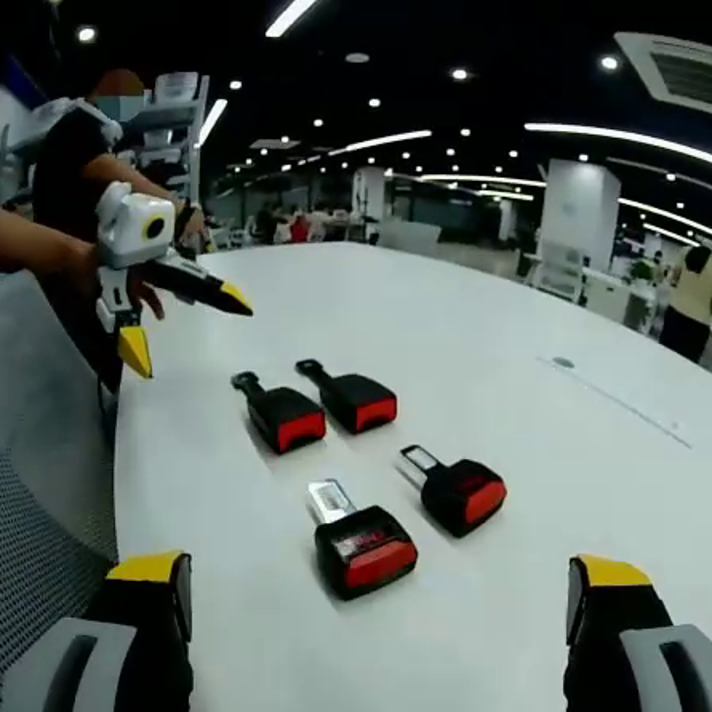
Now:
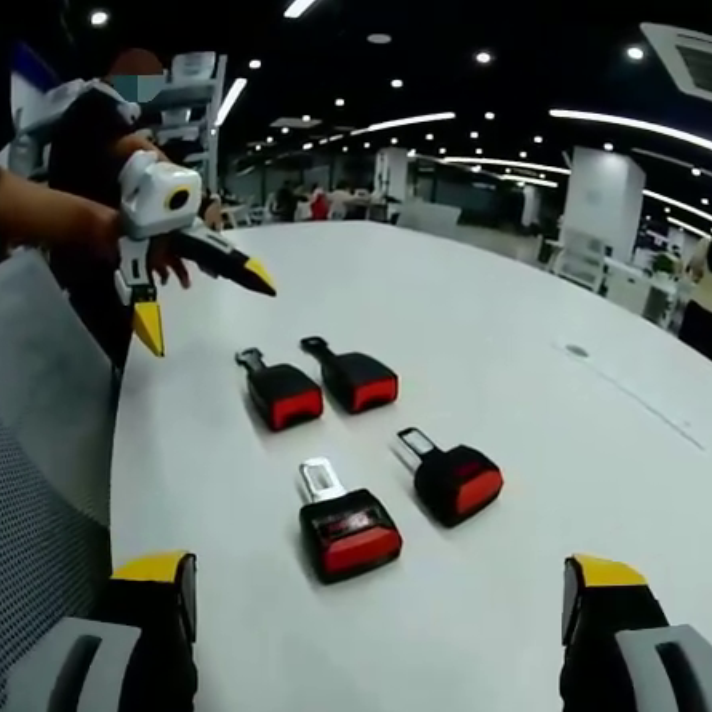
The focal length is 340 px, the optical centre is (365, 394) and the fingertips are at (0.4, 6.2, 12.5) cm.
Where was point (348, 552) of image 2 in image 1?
[367, 568]
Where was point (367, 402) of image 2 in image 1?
[368, 422]
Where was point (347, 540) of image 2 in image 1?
[365, 556]
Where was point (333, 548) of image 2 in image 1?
[353, 564]
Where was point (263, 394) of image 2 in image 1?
[265, 417]
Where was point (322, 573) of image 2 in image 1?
[341, 589]
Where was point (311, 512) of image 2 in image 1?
[327, 531]
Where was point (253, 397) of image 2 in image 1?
[255, 421]
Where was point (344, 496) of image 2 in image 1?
[358, 514]
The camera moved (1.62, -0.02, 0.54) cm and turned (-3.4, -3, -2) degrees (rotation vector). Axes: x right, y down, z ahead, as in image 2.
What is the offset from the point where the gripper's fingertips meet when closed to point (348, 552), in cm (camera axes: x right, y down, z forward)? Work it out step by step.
In image 1: (367, 568)
Lens distortion: significant, but it mostly cancels in the depth
Corrected for the turn = (367, 568) rotated by (3.4, 3, 2) degrees = (379, 544)
Shift in x = 379 - 348 = 31 px
Pixels from centre = 379 - 365 = 14 px
Depth = (focal length * move right - pixels from centre * move ahead) / shift = (340 * 1.62 - 14 * 0.54) / 31 = (550.8 - 7.56) / 31 = 543.24 / 31 = 17.5 cm
Right of the camera ≈ -1.0 cm
Down from the camera ≈ 8.8 cm
Offset = (right, down, depth) - fingertips = (-1.0, 8.8, 17.5) - (0.4, 6.2, 12.5) = (-1.4, 2.6, 5.0) cm
Between the fingers? no
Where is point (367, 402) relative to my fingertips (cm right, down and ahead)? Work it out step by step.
In image 1: (368, 422)
Lens distortion: small
Corrected for the turn = (368, 422) rotated by (3.4, 3, 2) degrees = (385, 402)
Shift in x = 385 - 367 = 18 px
Pixels from centre = 385 - 365 = 20 px
Depth = (focal length * move right - pixels from centre * move ahead) / shift = (340 * 1.62 - 20 * 0.54) / 18 = (550.8 - 10.8) / 18 = 540 / 18 = 30.0 cm
Right of the camera = (x - centre x) * depth / focal length = (367 - 365) * 30.0 / 340 = 0.2 cm
Down from the camera = (y - centre y) * depth / focal length = (402 - 394) * 30.0 / 340 = 0.7 cm
Offset = (right, down, depth) - fingertips = (0.2, 0.7, 30.0) - (0.4, 6.2, 12.5) = (-0.2, -5.5, 17.5) cm
Between the fingers? no
